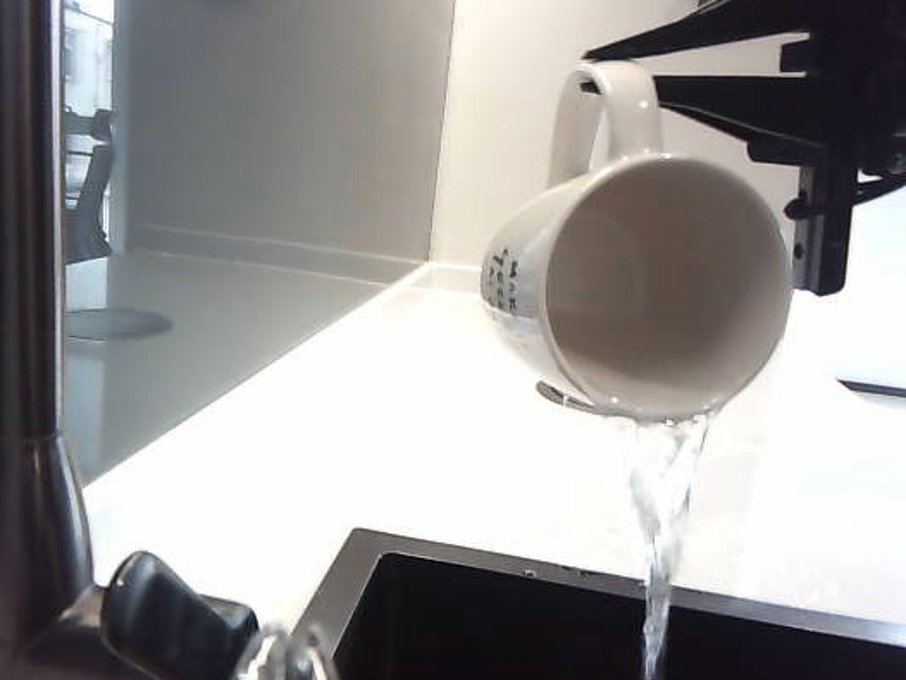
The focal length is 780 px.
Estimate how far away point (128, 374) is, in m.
0.477
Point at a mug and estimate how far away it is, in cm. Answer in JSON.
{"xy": [636, 284], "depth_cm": 31.2}
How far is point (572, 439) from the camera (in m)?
0.715
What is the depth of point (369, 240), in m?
0.987
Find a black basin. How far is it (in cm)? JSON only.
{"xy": [476, 655], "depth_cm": 47.0}
